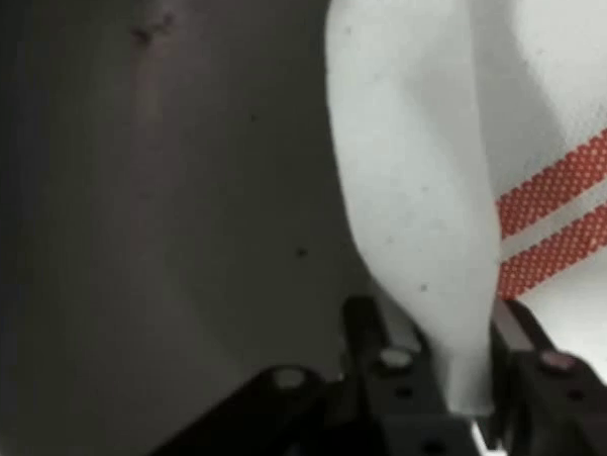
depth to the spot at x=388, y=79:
6 in.
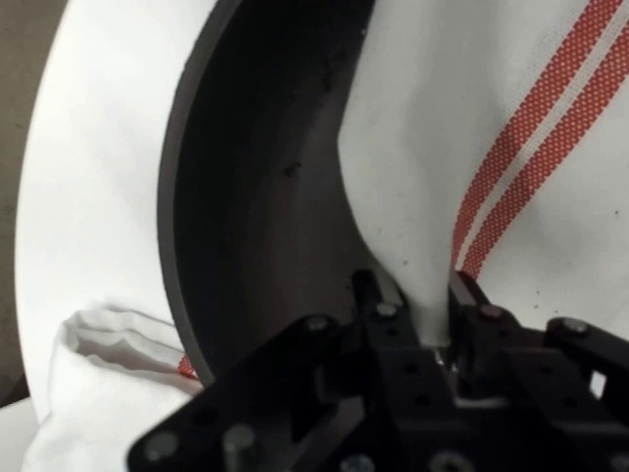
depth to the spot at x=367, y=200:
6 in.
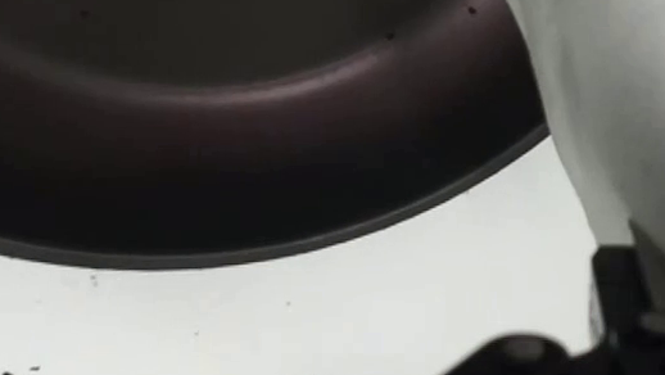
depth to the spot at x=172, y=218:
14 in.
